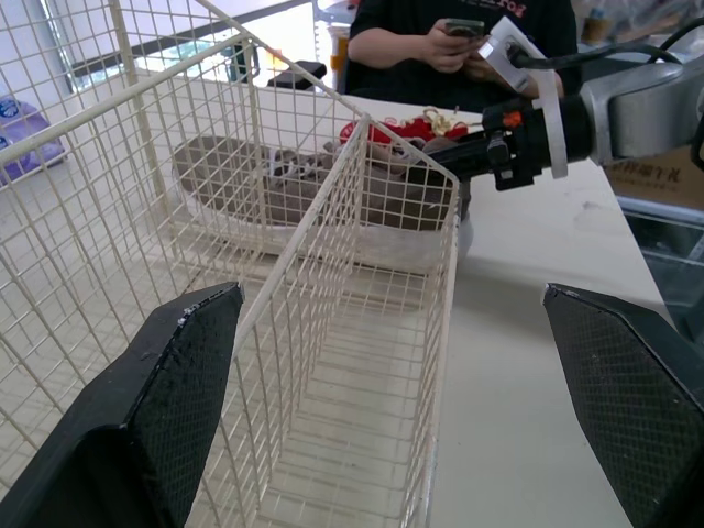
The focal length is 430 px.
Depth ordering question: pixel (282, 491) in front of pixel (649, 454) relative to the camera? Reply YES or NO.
NO.
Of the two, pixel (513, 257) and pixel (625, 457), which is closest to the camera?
Pixel (625, 457).
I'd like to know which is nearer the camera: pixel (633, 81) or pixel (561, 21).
Pixel (633, 81).
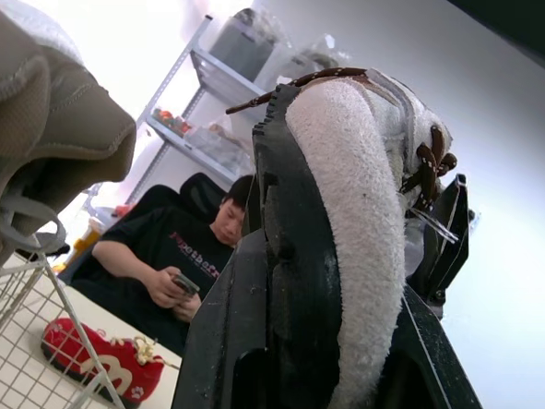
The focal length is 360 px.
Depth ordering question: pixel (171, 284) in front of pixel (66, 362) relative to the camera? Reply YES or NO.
NO.
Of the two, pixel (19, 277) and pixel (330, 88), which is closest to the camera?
Pixel (330, 88).
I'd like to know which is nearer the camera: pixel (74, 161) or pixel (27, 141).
Pixel (27, 141).
